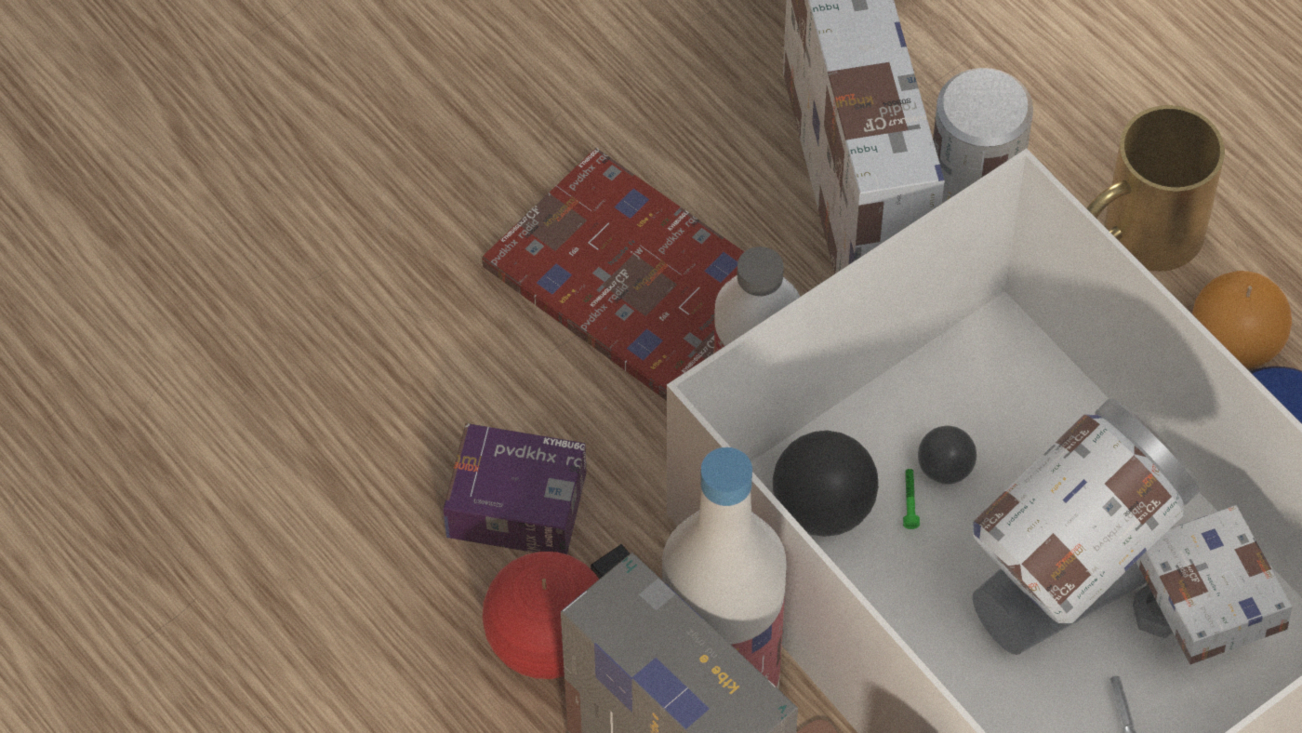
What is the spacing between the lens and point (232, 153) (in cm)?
249.6

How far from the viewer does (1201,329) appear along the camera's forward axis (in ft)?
7.266

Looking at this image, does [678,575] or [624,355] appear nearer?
[678,575]

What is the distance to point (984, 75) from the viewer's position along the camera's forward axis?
7.804 feet

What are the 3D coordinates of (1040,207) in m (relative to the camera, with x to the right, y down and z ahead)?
(0.260, -0.106, 2.310)

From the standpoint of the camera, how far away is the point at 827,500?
2.275 m

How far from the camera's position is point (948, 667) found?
89.62 inches

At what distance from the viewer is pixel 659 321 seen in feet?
7.891

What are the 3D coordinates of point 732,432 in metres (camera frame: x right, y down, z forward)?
(0.054, 0.044, 2.302)

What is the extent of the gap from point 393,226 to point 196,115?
17.6cm

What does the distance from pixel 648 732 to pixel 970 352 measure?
442 mm

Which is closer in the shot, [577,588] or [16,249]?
[577,588]

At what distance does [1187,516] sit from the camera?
2.334 metres

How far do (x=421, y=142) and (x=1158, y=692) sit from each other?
66.7cm

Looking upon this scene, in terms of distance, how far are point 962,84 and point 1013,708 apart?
0.434m

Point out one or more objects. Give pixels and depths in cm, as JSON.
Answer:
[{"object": "ball", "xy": [947, 455], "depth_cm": 231.7}]

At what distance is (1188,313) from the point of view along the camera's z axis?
2.221m

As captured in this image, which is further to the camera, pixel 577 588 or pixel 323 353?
pixel 323 353
